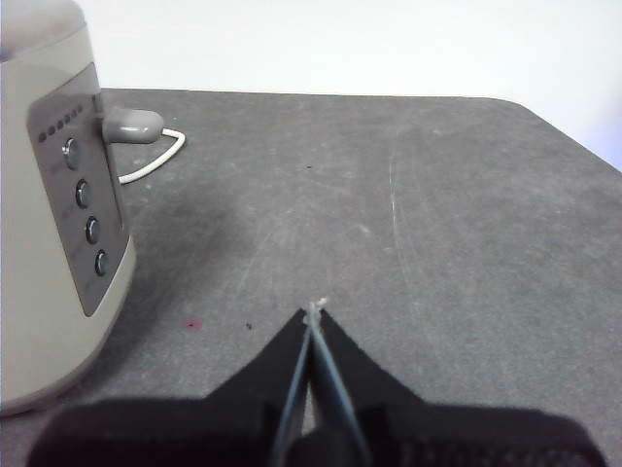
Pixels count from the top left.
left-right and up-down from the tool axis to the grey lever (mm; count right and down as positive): [-98, -42]
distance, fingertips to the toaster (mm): 131
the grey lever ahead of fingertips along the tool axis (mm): 112
